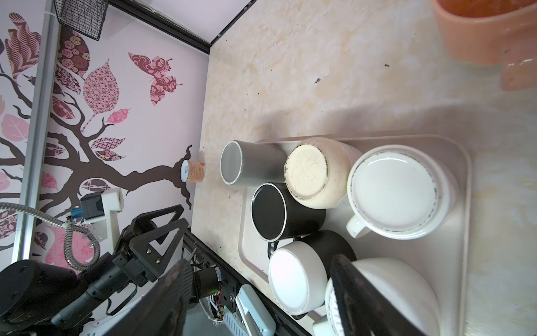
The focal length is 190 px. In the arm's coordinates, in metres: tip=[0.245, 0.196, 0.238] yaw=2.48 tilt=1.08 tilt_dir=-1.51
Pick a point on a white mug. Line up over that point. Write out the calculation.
White mug: at (392, 192)
Spot straight below the gripper: (398, 234)
Offset right in the picture ≈ 0.024 m (as if seen from straight overhead; perspective puts the point's pixel left of the landing spot)
Offset up in the picture ≈ 0.042 m
Picture right, in the arm's axes = (cos(yaw), sin(yaw)) = (cos(2.48), sin(2.48)) = (-0.789, 0.614)
Picture up, in the arm's axes = (-sin(yaw), cos(yaw)) = (-0.614, -0.789)
Move = offset right × picture right + offset up × picture up = 0.024 × (-0.789, 0.614) + 0.042 × (-0.614, -0.789) = (-0.045, -0.018) m
Goal = tip + move = (0.245, 0.196) + (-0.045, -0.018) = (0.200, 0.178) m
Length of the move = √((-0.045)² + (-0.018)²) = 0.048 m
Already lined up (within 0.02 m)? 0.048 ≥ 0.02, so no
